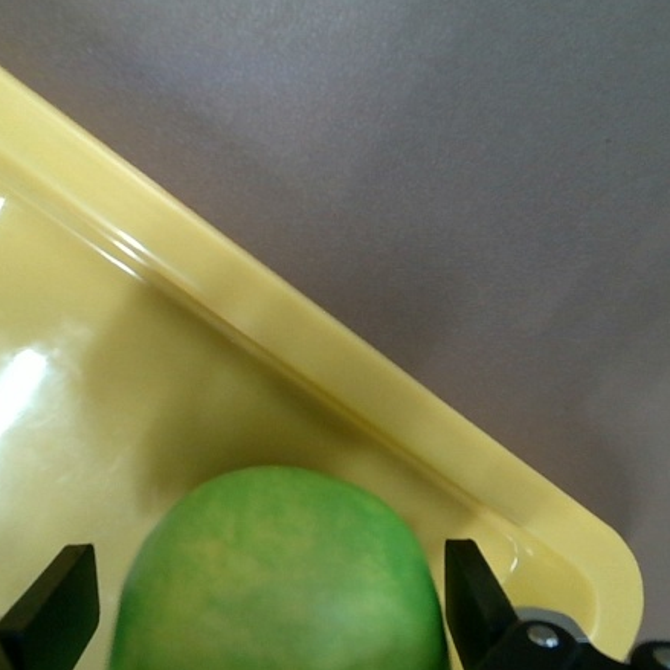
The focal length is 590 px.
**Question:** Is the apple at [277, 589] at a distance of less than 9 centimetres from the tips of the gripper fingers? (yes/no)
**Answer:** yes

